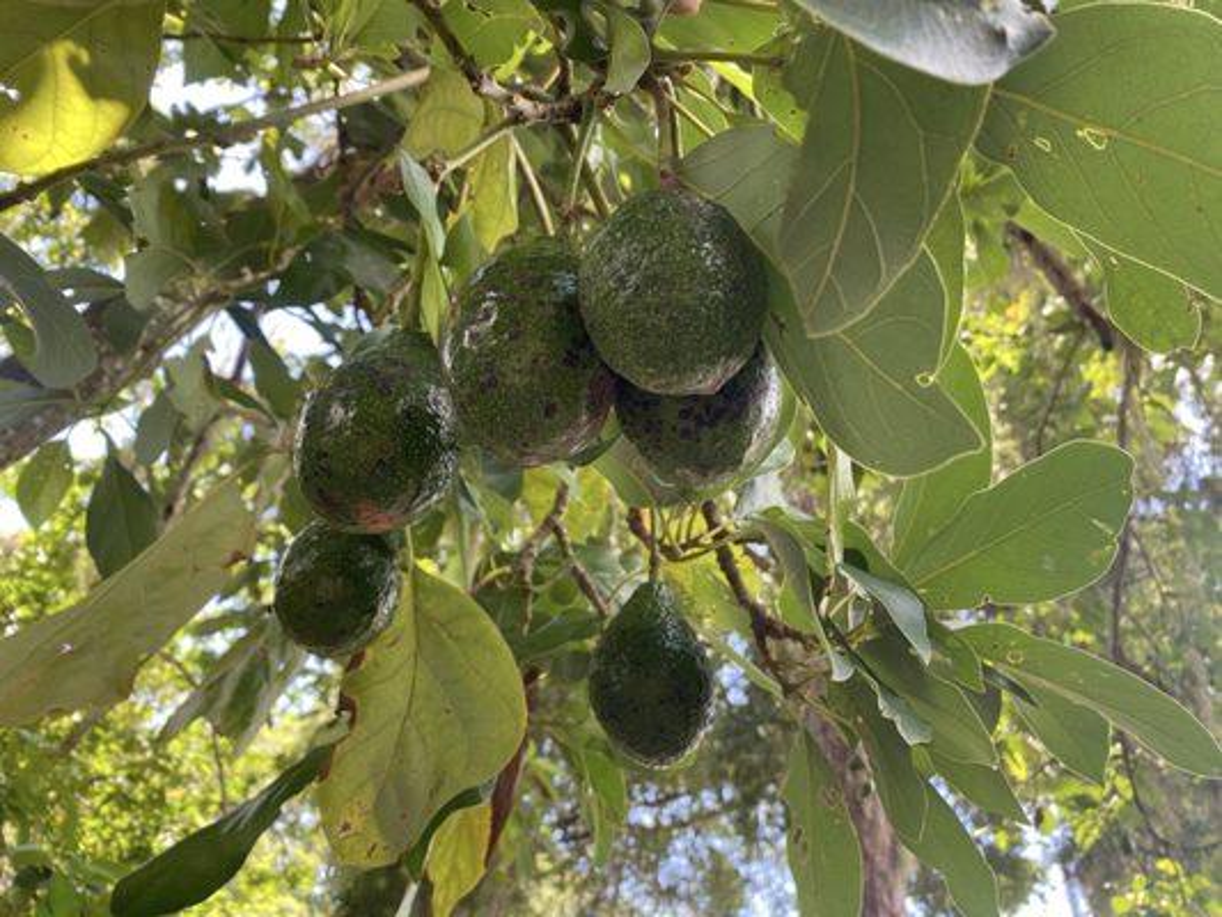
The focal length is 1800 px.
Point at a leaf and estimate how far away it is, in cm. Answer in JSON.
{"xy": [867, 179], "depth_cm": 65.8}
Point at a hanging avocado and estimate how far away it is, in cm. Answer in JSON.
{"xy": [379, 436], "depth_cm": 80.8}
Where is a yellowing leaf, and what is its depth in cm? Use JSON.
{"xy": [420, 723], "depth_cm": 91.5}
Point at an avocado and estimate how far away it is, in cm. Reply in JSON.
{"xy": [528, 358], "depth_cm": 76.1}
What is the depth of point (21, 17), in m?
0.834
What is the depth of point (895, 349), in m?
0.719
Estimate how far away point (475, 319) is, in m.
0.782
